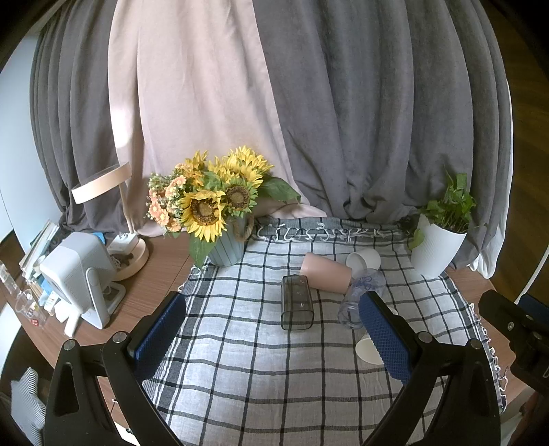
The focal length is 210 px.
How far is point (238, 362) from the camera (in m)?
0.313
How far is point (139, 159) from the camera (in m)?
0.557
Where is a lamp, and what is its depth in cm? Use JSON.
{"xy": [115, 175], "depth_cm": 37.2}
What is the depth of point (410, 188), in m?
0.538
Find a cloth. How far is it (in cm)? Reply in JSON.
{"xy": [235, 378], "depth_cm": 28.7}
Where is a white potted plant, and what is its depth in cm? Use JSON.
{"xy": [443, 226], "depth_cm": 37.5}
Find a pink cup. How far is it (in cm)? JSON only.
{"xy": [326, 274], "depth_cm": 41.5}
